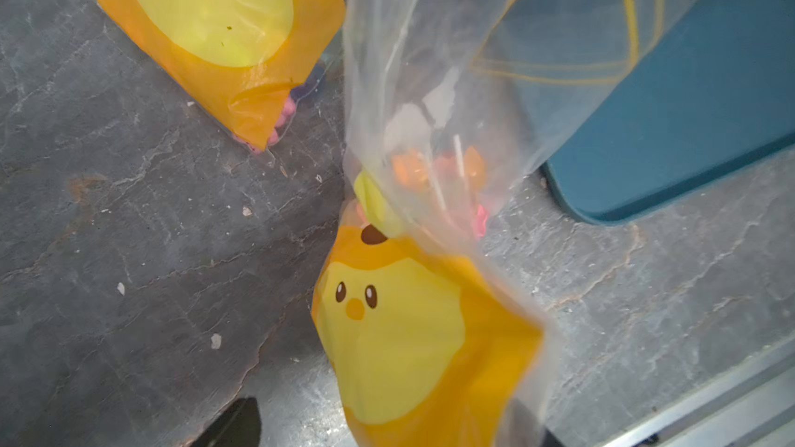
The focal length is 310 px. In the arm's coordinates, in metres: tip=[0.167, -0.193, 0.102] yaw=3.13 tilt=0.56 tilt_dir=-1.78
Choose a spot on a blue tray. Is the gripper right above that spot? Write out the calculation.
Blue tray: pixel (715, 103)
Spot straight below the gripper: (353, 342)
Error right in the image ≈ 0.251 m
Error up in the image ≈ 0.149 m
Image right, in the arm's axes = (cos(yaw), sin(yaw)) = (cos(3.13), sin(3.13)) = (-1.000, 0.012)
Image up, in the arm's axes = (-sin(yaw), cos(yaw)) = (-0.012, -1.000)
Move = error right × image right + error up × image up = 0.251 × (-1.000, 0.012) + 0.149 × (-0.012, -1.000) = (-0.253, -0.146) m
Goal = tip + move = (0.167, -0.193) + (-0.253, -0.146) = (-0.086, -0.339) m
Length of the move = √((-0.253)² + (-0.146)²) = 0.292 m
Lined up (within 0.02 m)? 0.292 ≥ 0.02, so no
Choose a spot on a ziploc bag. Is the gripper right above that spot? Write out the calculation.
Ziploc bag: pixel (236, 30)
Spot straight below the gripper: (353, 342)
Error right in the image ≈ -0.061 m
Error up in the image ≈ 0.150 m
Image right, in the arm's axes = (cos(yaw), sin(yaw)) = (cos(3.13), sin(3.13)) = (-1.000, 0.012)
Image up, in the arm's axes = (-sin(yaw), cos(yaw)) = (-0.012, -1.000)
Move = error right × image right + error up × image up = -0.061 × (-1.000, 0.012) + 0.150 × (-0.012, -1.000) = (0.059, -0.151) m
Goal = tip + move = (0.167, -0.193) + (0.059, -0.151) = (0.226, -0.344) m
Length of the move = √(0.059² + (-0.151)²) = 0.162 m
Lined up (within 0.02 m)? 0.162 ≥ 0.02, so no
